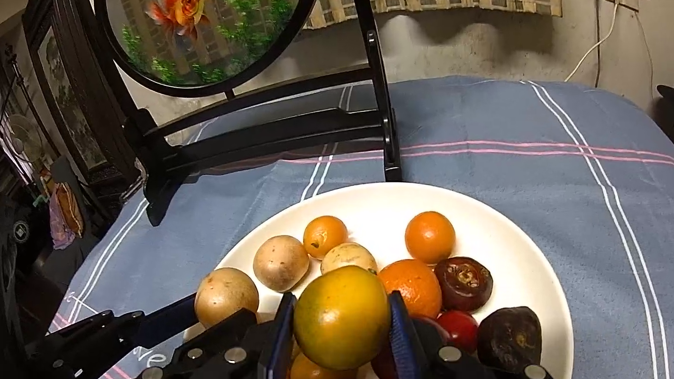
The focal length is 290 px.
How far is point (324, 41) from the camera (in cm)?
80.5
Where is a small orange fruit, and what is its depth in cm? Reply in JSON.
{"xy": [407, 276], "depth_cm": 16.0}
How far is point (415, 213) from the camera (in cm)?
22.8
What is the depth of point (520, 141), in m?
0.266
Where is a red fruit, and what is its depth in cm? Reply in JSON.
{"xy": [459, 323], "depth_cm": 14.6}
